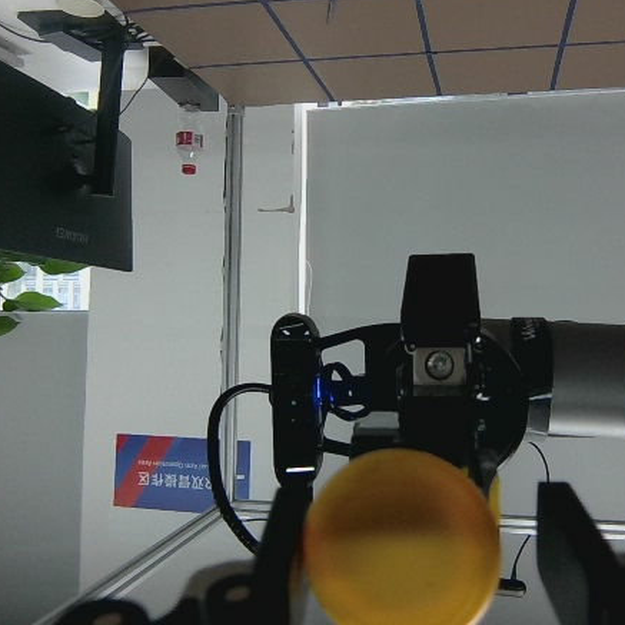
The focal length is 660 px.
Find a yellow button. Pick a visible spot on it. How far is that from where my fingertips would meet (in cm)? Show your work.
Where the fingertips would meet: pixel (424, 523), depth ≈ 16.0 cm
Yellow button: pixel (402, 532), depth ≈ 13.3 cm
Ahead = object depth - fingertip depth = 13.3 - 16.0 = -2.7 cm
Right of the fingertips ≈ -0.6 cm
Down from the fingertips ≈ -0.8 cm
Total distance = sqrt(ahead^2 + right^2 + down^2) = sqrt((-2.7)^2 + (-0.6)^2 + (-0.8)^2) = 2.9 cm
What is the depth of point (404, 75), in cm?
133.9
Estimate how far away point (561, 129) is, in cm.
247.9
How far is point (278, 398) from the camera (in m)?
0.357
